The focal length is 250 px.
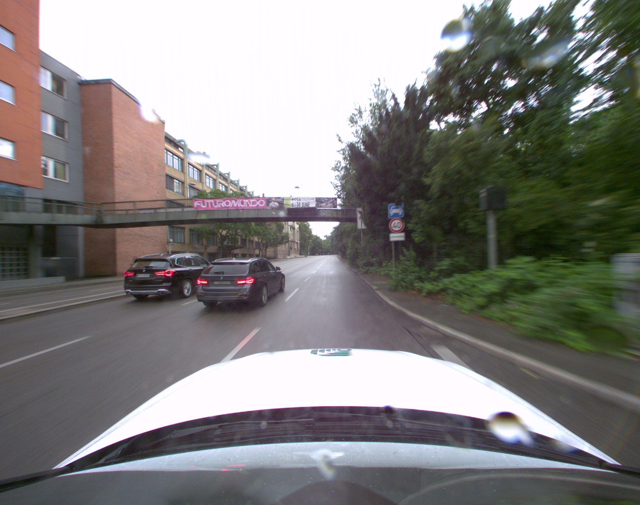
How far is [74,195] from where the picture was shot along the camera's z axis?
25.0 m

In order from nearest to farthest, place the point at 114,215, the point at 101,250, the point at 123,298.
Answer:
the point at 123,298 < the point at 114,215 < the point at 101,250

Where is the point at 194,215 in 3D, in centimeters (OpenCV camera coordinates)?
(-1040, -301, 2136)

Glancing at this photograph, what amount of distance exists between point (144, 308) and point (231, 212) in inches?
581

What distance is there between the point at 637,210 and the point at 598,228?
724mm

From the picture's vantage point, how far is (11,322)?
634 centimetres

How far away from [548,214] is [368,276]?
9171mm

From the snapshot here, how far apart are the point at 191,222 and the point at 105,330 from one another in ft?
61.6

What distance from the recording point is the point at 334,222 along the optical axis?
24.3 meters

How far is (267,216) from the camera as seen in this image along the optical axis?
21570 mm

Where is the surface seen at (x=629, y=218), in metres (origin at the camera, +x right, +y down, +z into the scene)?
(7.33, -0.79, 5.71)

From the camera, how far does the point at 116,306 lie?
8.23 meters

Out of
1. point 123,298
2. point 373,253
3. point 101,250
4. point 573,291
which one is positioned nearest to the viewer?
point 573,291

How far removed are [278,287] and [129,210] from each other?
72.5 feet

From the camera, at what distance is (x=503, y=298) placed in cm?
553

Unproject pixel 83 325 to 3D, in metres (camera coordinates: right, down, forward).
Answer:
(-5.42, 1.67, 5.97)

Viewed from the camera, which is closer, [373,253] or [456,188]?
[456,188]

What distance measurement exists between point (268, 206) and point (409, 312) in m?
17.5

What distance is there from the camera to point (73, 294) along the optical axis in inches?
495

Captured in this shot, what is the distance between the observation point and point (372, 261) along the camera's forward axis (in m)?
16.3

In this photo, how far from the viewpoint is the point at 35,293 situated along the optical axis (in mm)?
14159

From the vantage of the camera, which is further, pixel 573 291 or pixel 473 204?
pixel 473 204

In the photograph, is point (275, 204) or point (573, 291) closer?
point (573, 291)
